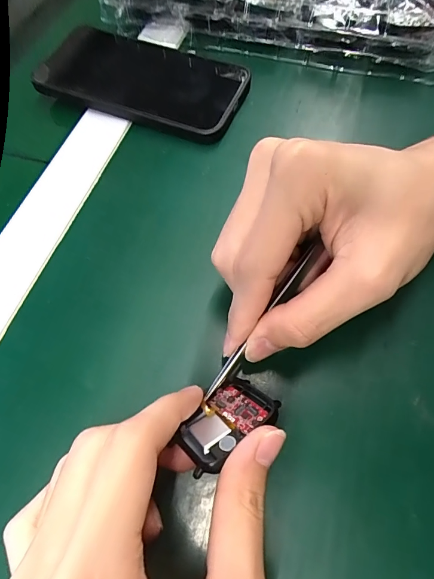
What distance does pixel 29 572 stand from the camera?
0.108 metres

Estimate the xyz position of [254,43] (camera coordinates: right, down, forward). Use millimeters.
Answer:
(30, -201, 293)

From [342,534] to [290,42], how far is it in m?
0.330

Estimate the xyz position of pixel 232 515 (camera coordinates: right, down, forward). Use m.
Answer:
(0.006, 0.082, 0.131)

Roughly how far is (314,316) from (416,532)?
0.336ft

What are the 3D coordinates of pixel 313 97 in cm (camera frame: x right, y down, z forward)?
(8.0, -15.8, 29.5)

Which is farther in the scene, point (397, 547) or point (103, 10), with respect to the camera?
point (103, 10)

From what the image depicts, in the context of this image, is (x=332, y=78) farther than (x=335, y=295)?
Yes

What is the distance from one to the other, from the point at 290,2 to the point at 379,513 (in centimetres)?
34.4

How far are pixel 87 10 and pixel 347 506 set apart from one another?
1.367 feet

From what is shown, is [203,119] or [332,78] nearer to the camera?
[203,119]

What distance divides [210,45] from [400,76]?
157 millimetres

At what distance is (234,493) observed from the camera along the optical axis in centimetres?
13.5

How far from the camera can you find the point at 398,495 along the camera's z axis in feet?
0.529

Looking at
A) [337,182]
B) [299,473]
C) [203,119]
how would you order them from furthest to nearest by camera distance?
[203,119]
[299,473]
[337,182]

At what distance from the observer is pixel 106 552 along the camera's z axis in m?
0.103

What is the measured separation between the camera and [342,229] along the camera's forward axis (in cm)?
15.6

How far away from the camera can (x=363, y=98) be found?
0.280 m

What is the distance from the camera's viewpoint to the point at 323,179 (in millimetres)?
143

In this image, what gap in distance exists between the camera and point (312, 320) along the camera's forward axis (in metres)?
0.155

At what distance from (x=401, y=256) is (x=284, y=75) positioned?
0.226 metres

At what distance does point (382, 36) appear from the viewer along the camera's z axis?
0.257 m

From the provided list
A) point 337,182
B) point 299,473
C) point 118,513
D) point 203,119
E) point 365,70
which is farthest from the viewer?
point 365,70
